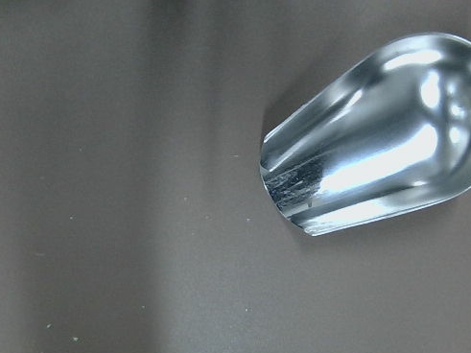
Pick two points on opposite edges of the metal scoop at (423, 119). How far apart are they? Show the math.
Actual size ≈ 10.0 cm
Endpoints: (399, 39), (447, 200)
Apparent size = √((447 - 399)² + (200 - 39)²) = 168 px
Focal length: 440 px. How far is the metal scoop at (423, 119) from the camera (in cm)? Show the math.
Distance = focal length × actual size / apparent size = 440 × 10.0 / 168 = 26.2 cm
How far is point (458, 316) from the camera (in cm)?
32.3
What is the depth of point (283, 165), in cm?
28.2
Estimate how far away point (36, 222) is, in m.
0.290
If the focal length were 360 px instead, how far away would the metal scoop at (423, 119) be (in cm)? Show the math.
Distance = focal length × actual size / apparent size = 360 × 10.0 / 168 = 21.4 cm
